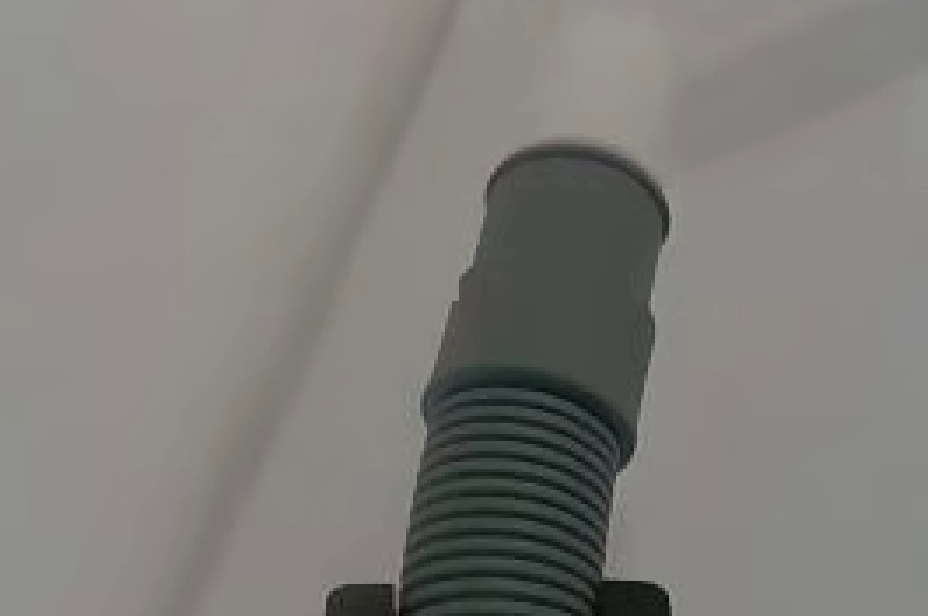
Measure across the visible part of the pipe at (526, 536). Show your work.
Real size ≈ 2.3 cm
Endpoints: (406, 530), (606, 541)
Size in pixels = √((606 - 406)² + (541 - 530)²) = 200 px
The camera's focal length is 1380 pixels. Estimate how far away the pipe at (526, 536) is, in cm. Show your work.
Depth = focal length · real size / size in pixels = 1380 · 2.3 / 200 = 15.9 cm
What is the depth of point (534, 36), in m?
0.343
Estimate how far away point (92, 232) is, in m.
0.368
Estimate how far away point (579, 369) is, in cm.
16.2
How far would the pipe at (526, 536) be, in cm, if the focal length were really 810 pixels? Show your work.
Depth = focal length · real size / size in pixels = 810 · 2.3 / 200 = 9.3 cm
